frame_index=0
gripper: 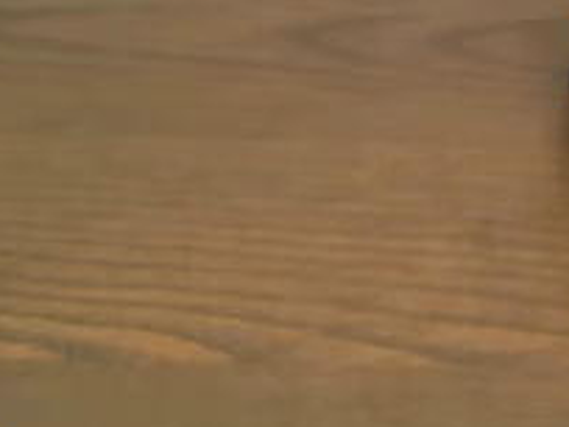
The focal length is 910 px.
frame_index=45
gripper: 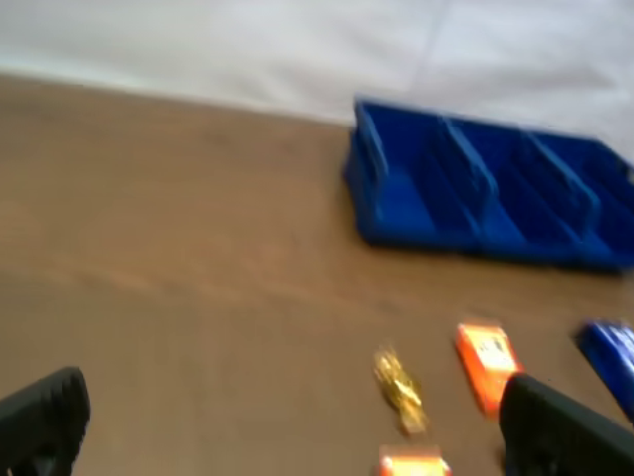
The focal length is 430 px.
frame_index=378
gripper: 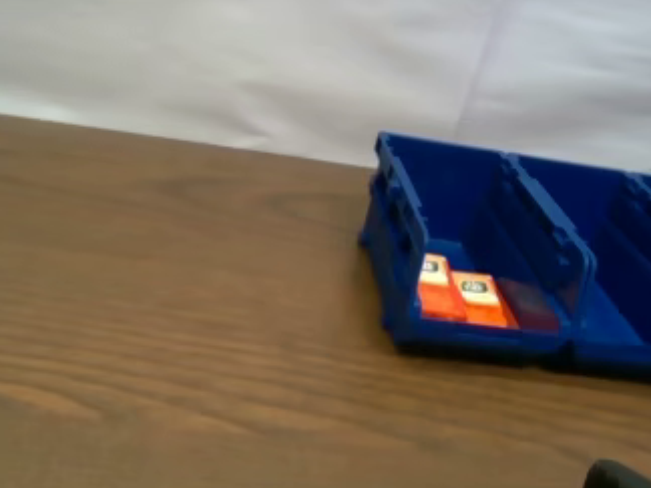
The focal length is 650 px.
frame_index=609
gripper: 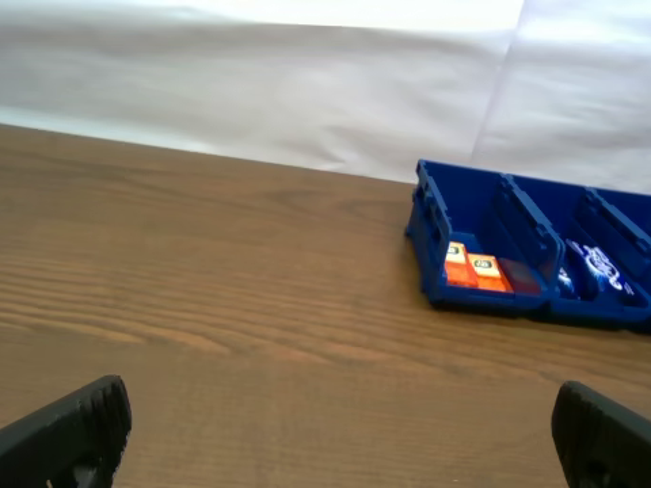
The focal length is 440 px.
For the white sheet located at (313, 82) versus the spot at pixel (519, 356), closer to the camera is the spot at pixel (519, 356).
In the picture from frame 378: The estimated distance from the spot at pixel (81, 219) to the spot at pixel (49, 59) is 7.3 inches.
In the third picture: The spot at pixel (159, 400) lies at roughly 12.7 inches from the camera.
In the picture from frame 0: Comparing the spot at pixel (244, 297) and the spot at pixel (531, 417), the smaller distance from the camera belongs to the spot at pixel (531, 417).
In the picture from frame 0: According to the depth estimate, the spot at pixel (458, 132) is 17.5 inches from the camera.
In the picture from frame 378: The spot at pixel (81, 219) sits 17.8 inches from the camera.
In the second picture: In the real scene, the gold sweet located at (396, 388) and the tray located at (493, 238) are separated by 7.1 inches, point to point.
